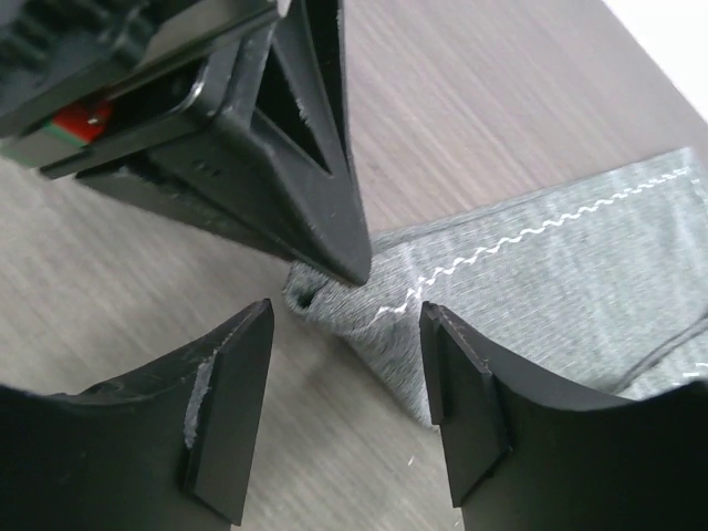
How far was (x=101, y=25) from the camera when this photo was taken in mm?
59

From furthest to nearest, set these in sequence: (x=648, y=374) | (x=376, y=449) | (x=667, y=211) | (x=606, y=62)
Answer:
(x=606, y=62) → (x=667, y=211) → (x=648, y=374) → (x=376, y=449)

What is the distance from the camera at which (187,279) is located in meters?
0.184

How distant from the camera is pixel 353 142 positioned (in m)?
0.250

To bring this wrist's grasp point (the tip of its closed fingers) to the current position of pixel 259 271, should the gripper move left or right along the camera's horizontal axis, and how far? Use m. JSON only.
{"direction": "left", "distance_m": 0.041}

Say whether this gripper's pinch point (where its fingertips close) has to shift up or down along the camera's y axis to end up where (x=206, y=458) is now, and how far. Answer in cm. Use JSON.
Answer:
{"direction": "down", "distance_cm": 2.1}

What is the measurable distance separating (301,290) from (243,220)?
40 mm

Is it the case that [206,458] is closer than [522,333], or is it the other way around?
[206,458]

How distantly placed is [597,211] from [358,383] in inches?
9.34

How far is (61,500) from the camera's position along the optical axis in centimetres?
5.0

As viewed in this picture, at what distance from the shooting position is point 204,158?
0.077 m

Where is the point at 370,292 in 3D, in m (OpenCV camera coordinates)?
(0.005, 0.010, 0.152)

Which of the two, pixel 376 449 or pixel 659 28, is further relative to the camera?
pixel 659 28

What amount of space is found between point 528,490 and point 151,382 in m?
0.067

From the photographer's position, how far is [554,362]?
25.3 centimetres

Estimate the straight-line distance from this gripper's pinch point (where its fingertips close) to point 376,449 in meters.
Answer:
0.078

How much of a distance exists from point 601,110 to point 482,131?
0.161 metres

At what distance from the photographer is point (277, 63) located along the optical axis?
0.089 m

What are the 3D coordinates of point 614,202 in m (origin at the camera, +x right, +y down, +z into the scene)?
(0.202, -0.048, 0.335)

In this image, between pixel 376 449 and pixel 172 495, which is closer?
pixel 172 495

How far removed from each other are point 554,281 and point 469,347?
0.201 metres

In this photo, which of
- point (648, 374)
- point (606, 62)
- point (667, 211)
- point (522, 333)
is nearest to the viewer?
point (522, 333)

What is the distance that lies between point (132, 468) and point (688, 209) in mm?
467

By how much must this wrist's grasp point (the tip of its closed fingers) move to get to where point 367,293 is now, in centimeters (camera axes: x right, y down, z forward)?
(0.7, -0.8, 0.1)

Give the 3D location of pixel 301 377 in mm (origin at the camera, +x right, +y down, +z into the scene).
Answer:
(-24, 49, 189)

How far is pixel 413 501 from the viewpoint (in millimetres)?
191

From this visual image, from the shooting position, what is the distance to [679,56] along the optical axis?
0.463 meters
